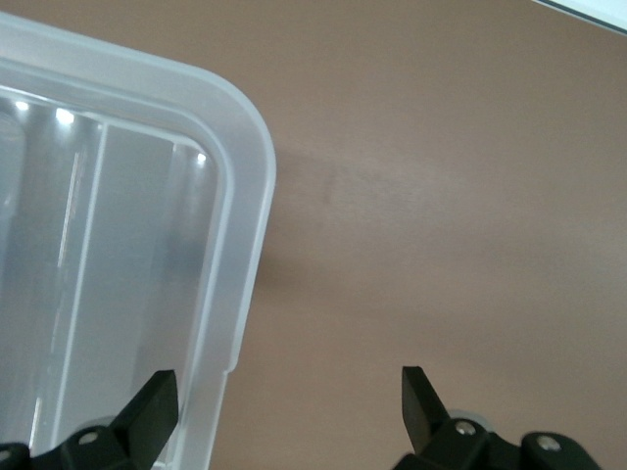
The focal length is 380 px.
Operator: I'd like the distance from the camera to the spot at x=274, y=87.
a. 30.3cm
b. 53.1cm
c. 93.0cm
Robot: a
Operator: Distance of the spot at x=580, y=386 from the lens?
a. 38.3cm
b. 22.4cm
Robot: a
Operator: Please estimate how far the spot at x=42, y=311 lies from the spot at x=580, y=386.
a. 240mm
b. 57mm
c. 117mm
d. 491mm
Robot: d
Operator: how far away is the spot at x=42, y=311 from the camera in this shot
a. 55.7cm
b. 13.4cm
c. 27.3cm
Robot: c
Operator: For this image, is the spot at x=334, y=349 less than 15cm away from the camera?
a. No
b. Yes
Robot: a
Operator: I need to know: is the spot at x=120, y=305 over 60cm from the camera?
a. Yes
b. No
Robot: b
